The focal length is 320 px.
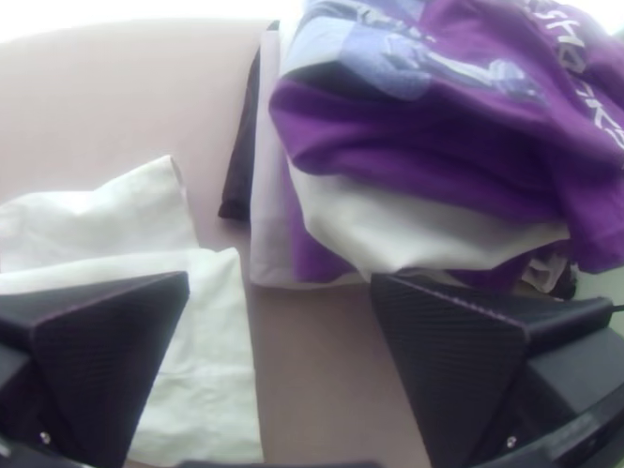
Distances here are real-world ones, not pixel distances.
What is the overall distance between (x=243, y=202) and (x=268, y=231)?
3.2cm

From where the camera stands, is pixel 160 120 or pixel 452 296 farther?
pixel 160 120

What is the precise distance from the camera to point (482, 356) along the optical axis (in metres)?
0.058

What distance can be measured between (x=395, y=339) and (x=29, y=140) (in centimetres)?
29.1

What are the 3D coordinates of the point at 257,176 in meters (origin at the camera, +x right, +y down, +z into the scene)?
(-0.033, -0.034, 0.190)

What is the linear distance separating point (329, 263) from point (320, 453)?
0.151 meters

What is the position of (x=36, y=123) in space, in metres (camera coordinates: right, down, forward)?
(-0.231, -0.087, 0.184)

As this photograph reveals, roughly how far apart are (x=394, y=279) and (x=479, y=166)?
60 millimetres

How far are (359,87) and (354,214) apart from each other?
45 millimetres

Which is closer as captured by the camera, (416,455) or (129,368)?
(129,368)

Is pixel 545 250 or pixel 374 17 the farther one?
pixel 545 250

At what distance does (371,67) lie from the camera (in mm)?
97

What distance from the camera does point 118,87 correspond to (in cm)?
20.9

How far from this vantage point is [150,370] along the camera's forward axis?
0.082m

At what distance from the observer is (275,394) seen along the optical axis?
0.644 feet

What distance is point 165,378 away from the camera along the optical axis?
0.502ft

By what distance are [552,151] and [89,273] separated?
0.246m

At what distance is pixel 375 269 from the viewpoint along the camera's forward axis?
112mm

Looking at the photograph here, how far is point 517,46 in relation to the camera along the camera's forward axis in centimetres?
11.2

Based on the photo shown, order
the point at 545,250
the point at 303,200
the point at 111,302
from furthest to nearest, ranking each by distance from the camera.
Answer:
the point at 545,250
the point at 303,200
the point at 111,302

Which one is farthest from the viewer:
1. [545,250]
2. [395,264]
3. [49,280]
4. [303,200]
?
[545,250]

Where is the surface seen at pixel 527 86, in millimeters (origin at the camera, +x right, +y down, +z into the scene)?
(93, -58, 103)

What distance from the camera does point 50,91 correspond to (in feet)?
0.628
